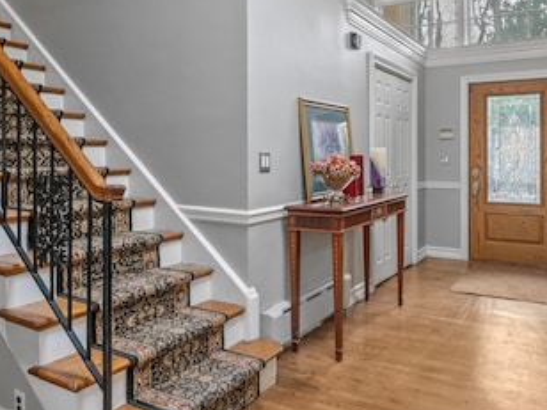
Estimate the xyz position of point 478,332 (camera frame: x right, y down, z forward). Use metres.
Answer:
(1.41, 0.87, 3.89)

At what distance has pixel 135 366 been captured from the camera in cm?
246

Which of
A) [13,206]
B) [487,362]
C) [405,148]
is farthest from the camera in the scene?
[405,148]

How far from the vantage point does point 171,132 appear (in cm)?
339

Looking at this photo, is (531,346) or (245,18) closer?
(245,18)

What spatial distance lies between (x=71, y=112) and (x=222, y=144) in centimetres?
128

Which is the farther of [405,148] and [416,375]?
[405,148]

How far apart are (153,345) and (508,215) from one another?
15.6ft

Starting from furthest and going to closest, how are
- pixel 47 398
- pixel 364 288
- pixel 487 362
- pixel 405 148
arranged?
pixel 405 148 > pixel 364 288 > pixel 487 362 > pixel 47 398

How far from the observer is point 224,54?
10.3ft

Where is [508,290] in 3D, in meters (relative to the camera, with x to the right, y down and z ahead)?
(2.10, 0.75, 5.00)

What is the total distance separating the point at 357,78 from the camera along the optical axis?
4.43 m

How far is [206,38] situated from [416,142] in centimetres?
347

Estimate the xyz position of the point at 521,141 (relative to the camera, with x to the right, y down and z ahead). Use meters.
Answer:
(2.70, -0.71, 5.98)

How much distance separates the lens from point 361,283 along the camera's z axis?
15.2ft

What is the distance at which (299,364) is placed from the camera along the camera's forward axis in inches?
131

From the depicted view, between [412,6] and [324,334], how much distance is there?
4.35 m

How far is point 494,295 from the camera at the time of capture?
4.84 m

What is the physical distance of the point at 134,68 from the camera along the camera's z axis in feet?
11.5

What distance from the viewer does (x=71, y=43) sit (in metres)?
3.81

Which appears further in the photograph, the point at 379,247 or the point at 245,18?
the point at 379,247

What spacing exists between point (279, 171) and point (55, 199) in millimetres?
1467

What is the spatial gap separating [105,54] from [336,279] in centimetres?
213
